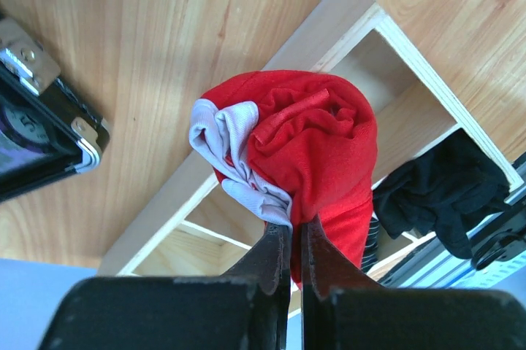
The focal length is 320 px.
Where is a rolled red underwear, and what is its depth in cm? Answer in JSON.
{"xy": [313, 139], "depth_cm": 11.8}
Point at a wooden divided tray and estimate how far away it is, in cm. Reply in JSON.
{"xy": [416, 65], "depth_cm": 13.7}
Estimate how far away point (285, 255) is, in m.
0.090
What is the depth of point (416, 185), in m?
0.174
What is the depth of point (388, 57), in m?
0.188
